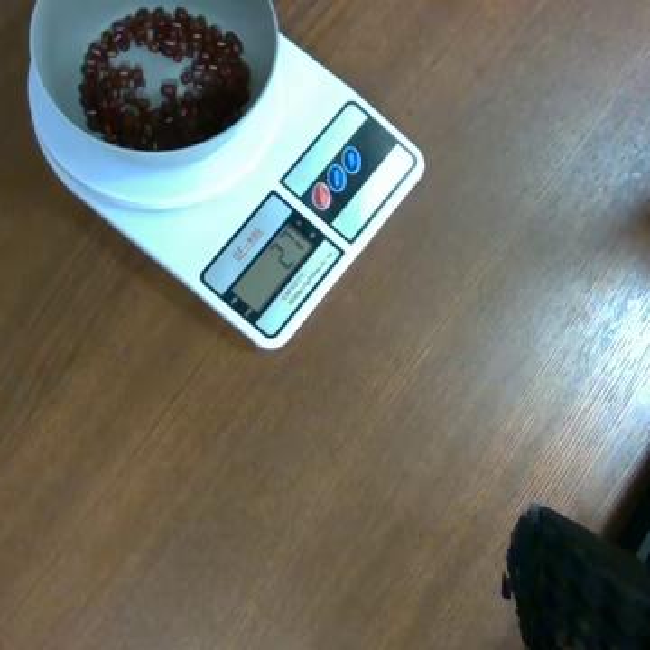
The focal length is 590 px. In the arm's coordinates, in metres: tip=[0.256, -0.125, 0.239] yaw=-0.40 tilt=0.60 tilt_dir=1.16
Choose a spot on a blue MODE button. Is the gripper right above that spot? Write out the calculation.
Blue MODE button: pixel (351, 159)
Where the gripper would land: (242, 446)
Error right in the image ≈ 0.063 m
Error up in the image ≈ 0.168 m
Image right, in the arm's axes = (cos(yaw), sin(yaw)) = (cos(-0.40), sin(-0.40)) = (0.921, -0.389)
Image up, in the arm's axes = (-sin(yaw), cos(yaw)) = (0.389, 0.921)
Move = error right × image right + error up × image up = 0.063 × (0.921, -0.389) + 0.168 × (0.389, 0.921) = (0.123, 0.130) m
Goal = tip + move = (0.256, -0.125) + (0.123, 0.130) = (0.379, 0.005) m
Length of the move = √(0.123² + 0.130²) = 0.179 m
Lined up (within 0.02 m)? 0.179 ≥ 0.02, so no
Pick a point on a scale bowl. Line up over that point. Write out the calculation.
Scale bowl: pixel (62, 26)
Where the gripper would land: (242, 446)
Error right in the image ≈ -0.095 m
Error up in the image ≈ 0.215 m
Image right, in the arm's axes = (cos(yaw), sin(yaw)) = (cos(-0.40), sin(-0.40)) = (0.921, -0.389)
Image up, in the arm's axes = (-sin(yaw), cos(yaw)) = (0.389, 0.921)
Move = error right × image right + error up × image up = -0.095 × (0.921, -0.389) + 0.215 × (0.389, 0.921) = (-0.004, 0.235) m
Goal = tip + move = (0.256, -0.125) + (-0.004, 0.235) = (0.252, 0.110) m
Length of the move = √((-0.004)² + 0.235²) = 0.235 m
Lined up before moving (within 0.02 m)? 0.235 ≥ 0.02, so no
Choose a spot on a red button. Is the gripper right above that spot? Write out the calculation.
Red button: pixel (324, 197)
Where the gripper would land: (242, 446)
Error right in the image ≈ 0.046 m
Error up in the image ≈ 0.144 m
Image right, in the arm's axes = (cos(yaw), sin(yaw)) = (cos(-0.40), sin(-0.40)) = (0.921, -0.389)
Image up, in the arm's axes = (-sin(yaw), cos(yaw)) = (0.389, 0.921)
Move = error right × image right + error up × image up = 0.046 × (0.921, -0.389) + 0.144 × (0.389, 0.921) = (0.098, 0.115) m
Goal = tip + move = (0.256, -0.125) + (0.098, 0.115) = (0.354, -0.010) m
Length of the move = √(0.098² + 0.115²) = 0.151 m
Lined up (within 0.02 m)? 0.151 ≥ 0.02, so no
